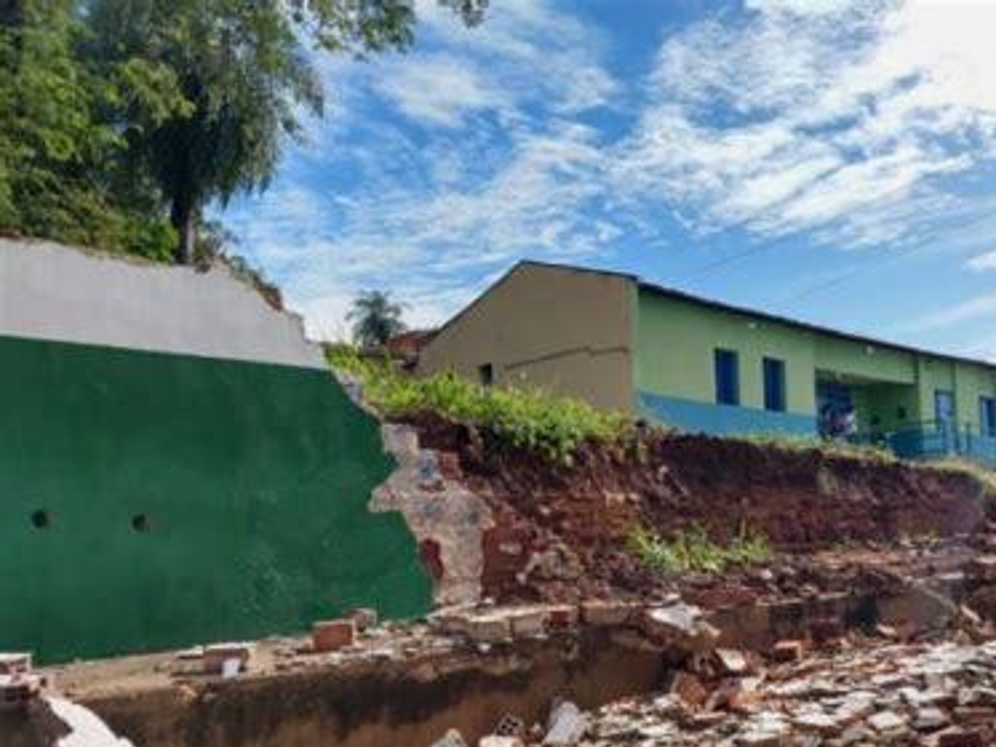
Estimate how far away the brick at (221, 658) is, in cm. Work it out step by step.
Endpoints: (201, 660), (251, 656)
Actual size ≈ 29.3 cm
Size in the image = √((251 - 201)² + (660 - 656)²) = 50 px
Focal length ≈ 990 px
Depth = focal length · actual size / size in the image = 990 · 29.3 / 50 = 580.1 cm
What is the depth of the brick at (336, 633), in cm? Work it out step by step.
Endpoints: (311, 635), (357, 635)
Actual size ≈ 29.8 cm
Size in the image = 357 - 311 = 46 px
Depth = focal length · actual size / size in the image = 990 · 29.8 / 46 = 641.3 cm
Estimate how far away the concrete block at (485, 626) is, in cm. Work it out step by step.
Endpoints: (463, 630), (511, 626)
Actual size ≈ 32.7 cm
Size in the image = √((511 - 463)² + (630 - 626)²) = 48 px
Depth = focal length · actual size / size in the image = 990 · 32.7 / 48 = 674.4 cm
